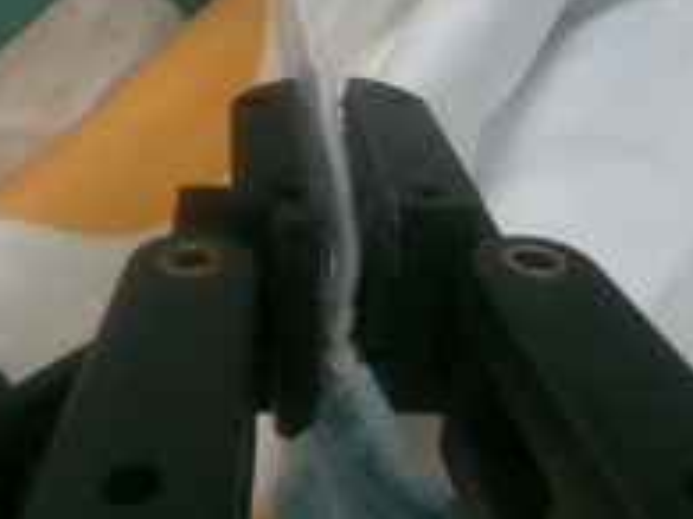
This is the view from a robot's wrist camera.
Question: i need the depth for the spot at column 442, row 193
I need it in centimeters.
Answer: 8.9 centimeters

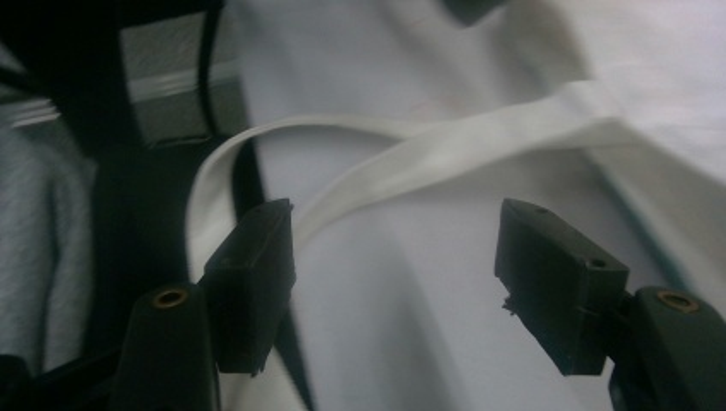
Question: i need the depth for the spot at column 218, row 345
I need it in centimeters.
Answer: 7.1 centimeters

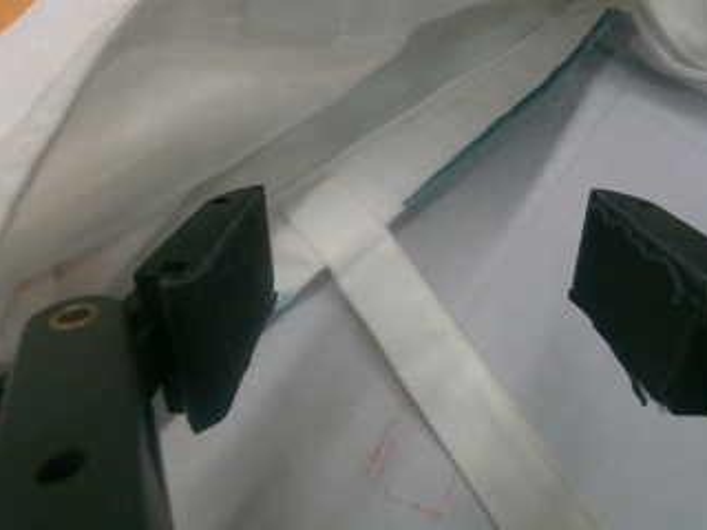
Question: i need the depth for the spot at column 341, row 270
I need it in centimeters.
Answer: 15.0 centimeters

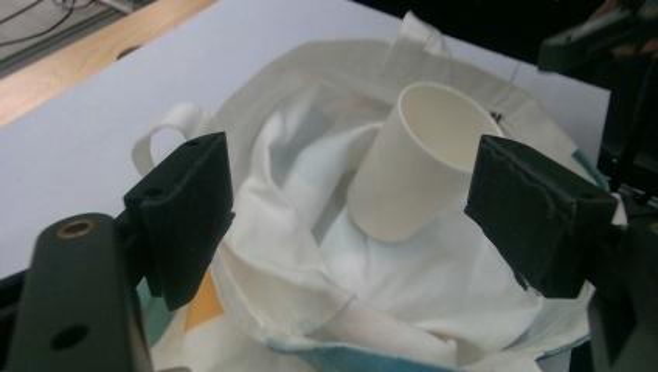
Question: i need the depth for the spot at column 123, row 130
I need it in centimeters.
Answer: 32.0 centimeters

